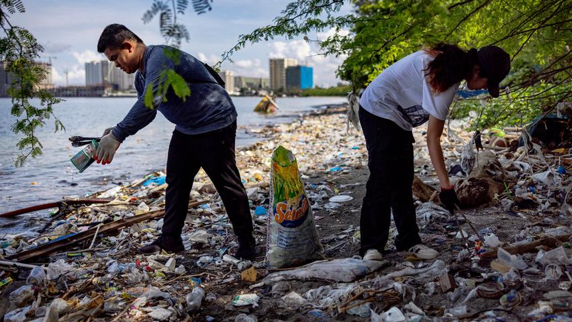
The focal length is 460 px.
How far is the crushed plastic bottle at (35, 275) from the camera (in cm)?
297.3
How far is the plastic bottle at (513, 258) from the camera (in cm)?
251.2
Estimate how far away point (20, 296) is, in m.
2.714
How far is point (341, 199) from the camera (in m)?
5.125
